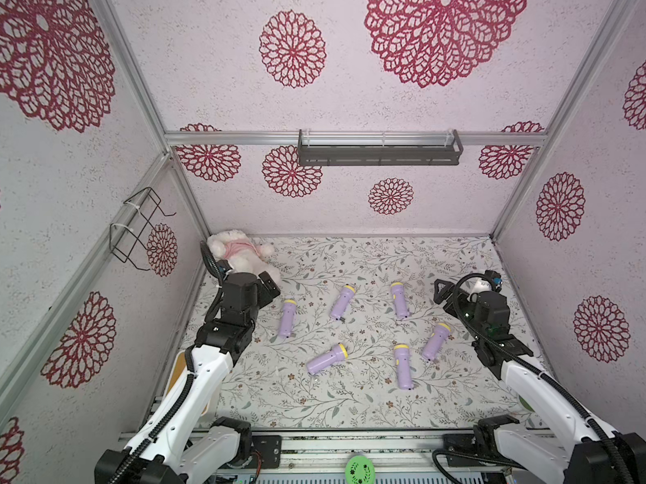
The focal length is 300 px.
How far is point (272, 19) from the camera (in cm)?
72.9
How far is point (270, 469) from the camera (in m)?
0.731
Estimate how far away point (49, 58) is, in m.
0.585
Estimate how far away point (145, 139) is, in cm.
88.6
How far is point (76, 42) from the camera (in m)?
0.648
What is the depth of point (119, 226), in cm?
74.2
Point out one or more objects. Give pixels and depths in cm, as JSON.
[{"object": "purple flashlight", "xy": [397, 289], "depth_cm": 102.6}, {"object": "green tape roll front", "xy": [359, 469], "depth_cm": 69.2}, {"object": "purple flashlight", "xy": [340, 353], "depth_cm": 88.5}]
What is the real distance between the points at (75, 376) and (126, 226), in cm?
35.2
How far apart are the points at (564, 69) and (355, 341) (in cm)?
95.1
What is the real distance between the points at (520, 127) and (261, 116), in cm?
79.5
